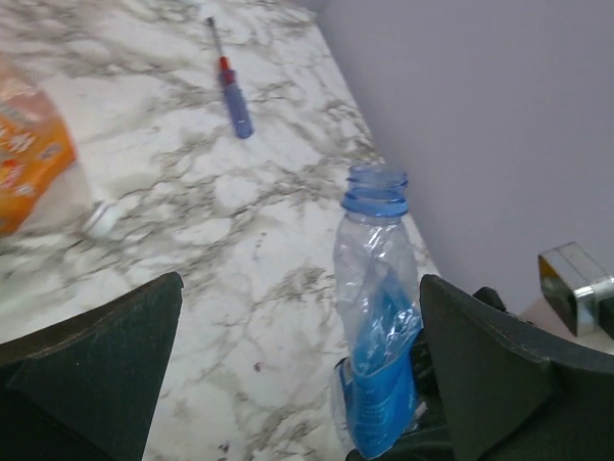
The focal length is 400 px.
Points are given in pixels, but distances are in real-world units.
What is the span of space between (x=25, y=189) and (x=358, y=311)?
0.806 feet

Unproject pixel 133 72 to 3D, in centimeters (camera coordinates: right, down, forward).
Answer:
(-19.5, -17.8, 45.2)

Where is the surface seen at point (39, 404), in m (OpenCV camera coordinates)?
(-0.050, 0.032, 0.075)

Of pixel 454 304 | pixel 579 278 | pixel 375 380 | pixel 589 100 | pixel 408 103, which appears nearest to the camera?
pixel 454 304

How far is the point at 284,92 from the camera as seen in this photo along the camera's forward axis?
0.639m

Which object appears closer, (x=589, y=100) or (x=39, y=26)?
(x=39, y=26)

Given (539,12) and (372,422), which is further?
(539,12)

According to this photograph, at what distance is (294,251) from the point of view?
50.7 centimetres

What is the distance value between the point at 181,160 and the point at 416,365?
0.322 meters

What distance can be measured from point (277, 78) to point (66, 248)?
17.04 inches

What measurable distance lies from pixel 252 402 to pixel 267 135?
13.76 inches

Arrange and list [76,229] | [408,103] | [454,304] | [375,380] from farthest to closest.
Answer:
1. [408,103]
2. [76,229]
3. [375,380]
4. [454,304]

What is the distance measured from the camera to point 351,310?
0.195 m

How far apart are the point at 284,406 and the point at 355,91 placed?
0.649m

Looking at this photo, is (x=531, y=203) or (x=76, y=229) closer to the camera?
(x=76, y=229)

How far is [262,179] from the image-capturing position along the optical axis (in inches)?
20.54

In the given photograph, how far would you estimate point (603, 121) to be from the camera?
1.904ft

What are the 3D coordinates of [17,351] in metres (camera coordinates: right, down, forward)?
(-0.058, 0.024, 0.080)

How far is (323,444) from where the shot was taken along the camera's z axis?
0.417 meters

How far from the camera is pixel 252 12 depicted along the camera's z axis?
67.5cm

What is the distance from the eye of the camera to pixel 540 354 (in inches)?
2.93

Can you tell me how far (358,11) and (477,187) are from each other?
1.408 feet

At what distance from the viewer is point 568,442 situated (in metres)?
0.062
